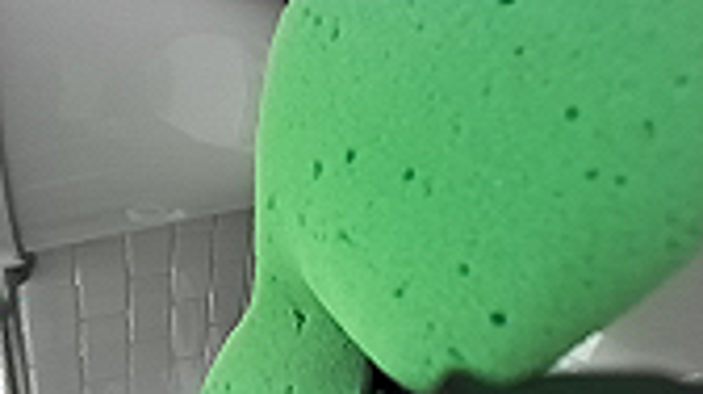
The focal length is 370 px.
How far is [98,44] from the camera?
407mm

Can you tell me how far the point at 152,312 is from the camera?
721mm

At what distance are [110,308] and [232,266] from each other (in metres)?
0.229

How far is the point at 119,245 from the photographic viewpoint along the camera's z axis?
24.97 inches

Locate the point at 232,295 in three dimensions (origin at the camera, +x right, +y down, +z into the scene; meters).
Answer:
(-0.243, 0.212, 0.812)

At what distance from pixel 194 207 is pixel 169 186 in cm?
5.0

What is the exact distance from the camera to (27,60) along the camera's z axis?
37.3 centimetres

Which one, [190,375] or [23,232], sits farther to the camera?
[190,375]

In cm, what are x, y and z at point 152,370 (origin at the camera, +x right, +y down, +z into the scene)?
(-40.3, 36.4, 77.6)

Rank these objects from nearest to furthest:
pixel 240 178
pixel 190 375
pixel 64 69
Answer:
1. pixel 64 69
2. pixel 240 178
3. pixel 190 375

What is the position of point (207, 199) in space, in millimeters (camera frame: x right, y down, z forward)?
(-199, -2, 541)

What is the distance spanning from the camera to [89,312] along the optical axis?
2.145ft

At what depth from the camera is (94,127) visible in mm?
425

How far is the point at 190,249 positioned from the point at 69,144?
13.31 inches

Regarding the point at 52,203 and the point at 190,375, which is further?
the point at 190,375

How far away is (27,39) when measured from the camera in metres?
0.370

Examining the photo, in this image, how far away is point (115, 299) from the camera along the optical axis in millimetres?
670

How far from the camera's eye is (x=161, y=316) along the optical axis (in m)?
0.735

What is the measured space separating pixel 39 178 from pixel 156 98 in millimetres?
157

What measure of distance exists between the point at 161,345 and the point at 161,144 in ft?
1.626

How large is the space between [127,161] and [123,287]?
0.323 meters

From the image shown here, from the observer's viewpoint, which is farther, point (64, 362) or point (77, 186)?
point (64, 362)

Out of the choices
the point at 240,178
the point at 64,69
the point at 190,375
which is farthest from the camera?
the point at 190,375
